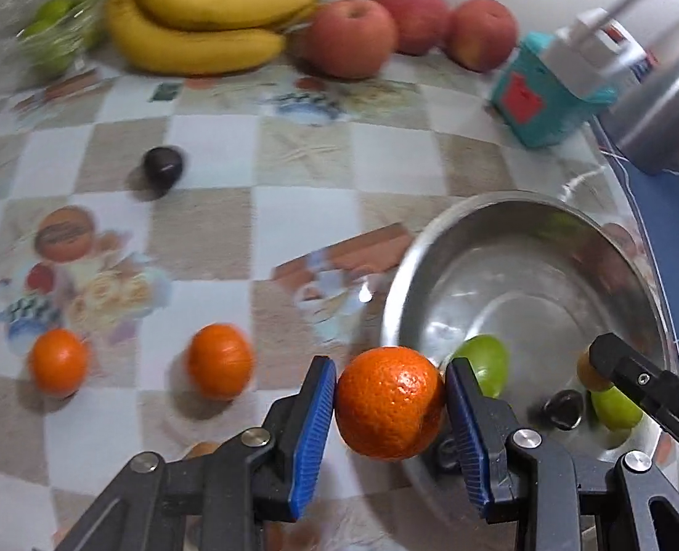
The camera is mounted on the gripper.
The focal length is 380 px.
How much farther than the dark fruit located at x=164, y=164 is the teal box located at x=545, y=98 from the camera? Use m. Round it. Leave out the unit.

0.05

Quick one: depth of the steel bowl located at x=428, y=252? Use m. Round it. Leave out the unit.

0.20

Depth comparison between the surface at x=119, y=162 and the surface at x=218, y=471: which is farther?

surface at x=119, y=162

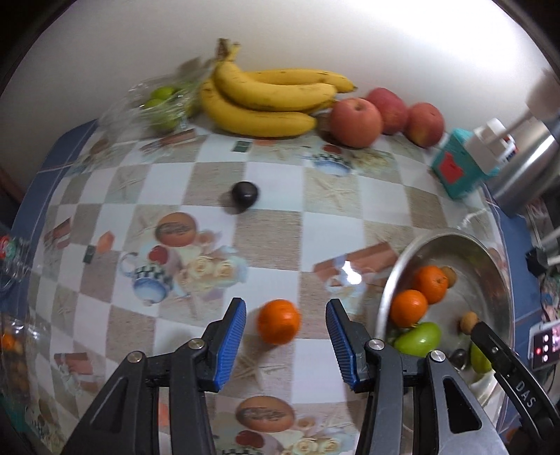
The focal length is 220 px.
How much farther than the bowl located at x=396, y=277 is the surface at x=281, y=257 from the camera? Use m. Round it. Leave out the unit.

0.04

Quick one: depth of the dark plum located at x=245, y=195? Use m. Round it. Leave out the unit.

0.20

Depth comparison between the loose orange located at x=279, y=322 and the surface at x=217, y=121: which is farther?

surface at x=217, y=121

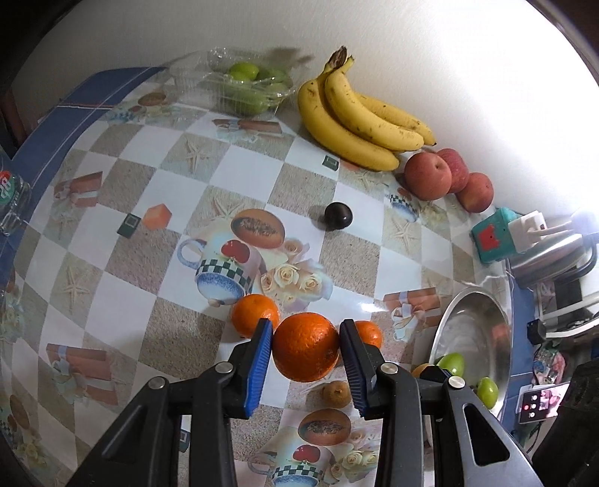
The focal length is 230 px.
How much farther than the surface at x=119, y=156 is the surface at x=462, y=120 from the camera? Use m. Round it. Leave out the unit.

0.09

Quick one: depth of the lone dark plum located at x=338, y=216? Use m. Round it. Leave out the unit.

0.22

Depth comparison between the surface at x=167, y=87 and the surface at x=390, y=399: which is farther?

surface at x=167, y=87

